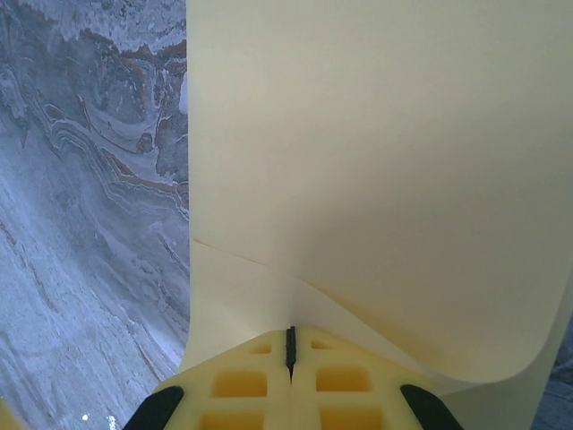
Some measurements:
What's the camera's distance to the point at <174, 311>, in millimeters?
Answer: 127 mm
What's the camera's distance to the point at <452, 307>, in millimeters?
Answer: 71 mm
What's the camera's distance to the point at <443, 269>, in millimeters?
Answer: 71 mm
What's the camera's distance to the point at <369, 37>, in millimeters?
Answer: 71 mm
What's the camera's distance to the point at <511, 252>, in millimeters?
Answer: 63 mm
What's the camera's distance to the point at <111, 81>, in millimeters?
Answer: 124 mm
